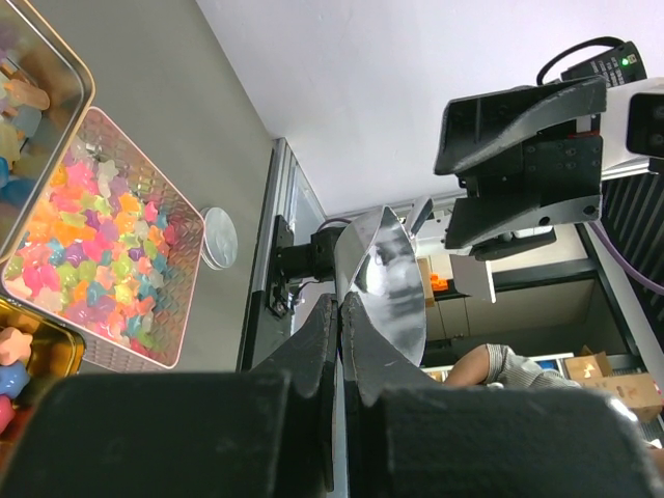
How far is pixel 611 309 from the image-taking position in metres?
3.699

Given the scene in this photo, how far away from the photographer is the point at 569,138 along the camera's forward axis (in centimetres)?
28.0

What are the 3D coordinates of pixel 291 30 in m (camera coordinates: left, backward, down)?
(0.080, -0.697, -0.380)

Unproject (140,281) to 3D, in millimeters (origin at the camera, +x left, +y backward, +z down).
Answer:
(192, -394, 31)

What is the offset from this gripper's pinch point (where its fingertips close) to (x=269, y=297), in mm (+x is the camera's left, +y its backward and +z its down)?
(114, -526, 60)

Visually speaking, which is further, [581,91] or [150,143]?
[150,143]

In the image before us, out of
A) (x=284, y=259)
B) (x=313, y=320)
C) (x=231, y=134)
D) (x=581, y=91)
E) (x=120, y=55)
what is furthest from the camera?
(x=284, y=259)

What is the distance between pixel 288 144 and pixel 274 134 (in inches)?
1.70

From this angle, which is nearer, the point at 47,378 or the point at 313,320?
the point at 313,320

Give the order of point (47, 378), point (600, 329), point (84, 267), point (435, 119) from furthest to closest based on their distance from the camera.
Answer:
point (600, 329) > point (435, 119) > point (84, 267) > point (47, 378)

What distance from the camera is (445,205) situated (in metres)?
1.038

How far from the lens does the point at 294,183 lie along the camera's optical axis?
35.57 inches

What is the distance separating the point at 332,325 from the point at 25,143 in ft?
1.053

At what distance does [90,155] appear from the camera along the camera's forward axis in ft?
1.185

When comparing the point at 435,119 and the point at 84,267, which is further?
the point at 435,119

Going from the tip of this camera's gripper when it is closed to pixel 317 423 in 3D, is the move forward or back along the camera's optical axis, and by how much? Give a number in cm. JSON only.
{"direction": "back", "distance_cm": 9.7}

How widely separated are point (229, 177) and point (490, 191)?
42.5cm

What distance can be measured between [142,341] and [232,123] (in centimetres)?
41.2

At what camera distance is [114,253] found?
1.206 feet

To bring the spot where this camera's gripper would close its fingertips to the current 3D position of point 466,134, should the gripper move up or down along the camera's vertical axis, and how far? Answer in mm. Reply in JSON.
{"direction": "up", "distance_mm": 97}

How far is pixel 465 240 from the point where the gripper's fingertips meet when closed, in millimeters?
149

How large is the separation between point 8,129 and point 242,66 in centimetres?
50.2

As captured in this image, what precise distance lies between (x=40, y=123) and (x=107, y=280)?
135mm

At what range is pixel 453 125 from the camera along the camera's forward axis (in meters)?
0.288

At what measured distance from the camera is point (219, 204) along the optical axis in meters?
0.587

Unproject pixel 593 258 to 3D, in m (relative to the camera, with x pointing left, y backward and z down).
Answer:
(-2.557, -4.001, 0.091)

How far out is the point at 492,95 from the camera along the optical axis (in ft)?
0.910
